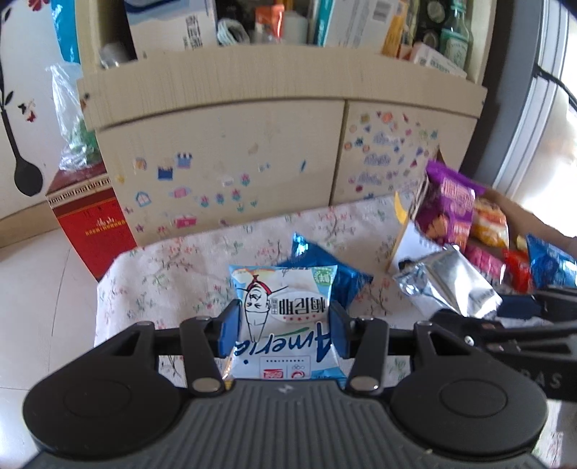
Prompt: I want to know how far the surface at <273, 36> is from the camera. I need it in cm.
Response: 21.2 centimetres

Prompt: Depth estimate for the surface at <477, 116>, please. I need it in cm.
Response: 32.0 centimetres

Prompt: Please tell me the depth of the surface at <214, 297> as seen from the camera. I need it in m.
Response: 0.251 metres

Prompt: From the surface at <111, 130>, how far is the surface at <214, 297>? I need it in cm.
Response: 19.6 centimetres

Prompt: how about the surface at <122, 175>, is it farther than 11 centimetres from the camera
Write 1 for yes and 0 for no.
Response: 1

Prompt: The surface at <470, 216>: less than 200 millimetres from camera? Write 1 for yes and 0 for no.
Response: 0

